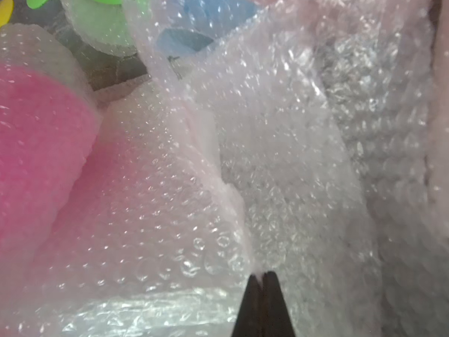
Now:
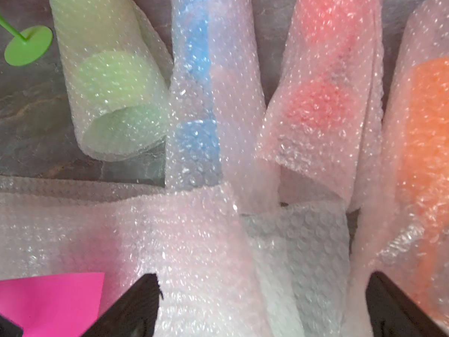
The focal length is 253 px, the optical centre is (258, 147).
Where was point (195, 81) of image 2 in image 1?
out of view
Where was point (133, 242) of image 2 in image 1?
[152, 131]
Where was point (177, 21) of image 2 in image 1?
out of view
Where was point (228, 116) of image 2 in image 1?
out of view
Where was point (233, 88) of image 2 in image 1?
out of view
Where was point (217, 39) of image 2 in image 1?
out of view
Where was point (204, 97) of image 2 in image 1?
out of view
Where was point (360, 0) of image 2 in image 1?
out of view
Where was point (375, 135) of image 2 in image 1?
out of view
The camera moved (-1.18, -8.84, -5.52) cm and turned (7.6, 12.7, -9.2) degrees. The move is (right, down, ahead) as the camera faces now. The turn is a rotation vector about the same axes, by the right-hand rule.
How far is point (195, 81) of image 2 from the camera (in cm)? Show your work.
Match in image 1: out of view, so can't triangulate
Depth ≈ 21.7 cm
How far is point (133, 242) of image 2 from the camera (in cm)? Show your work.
Match in image 1: (152, 131)
Lens distortion: small, but non-square pixels can throw off triangulation
Depth ≈ 24.1 cm
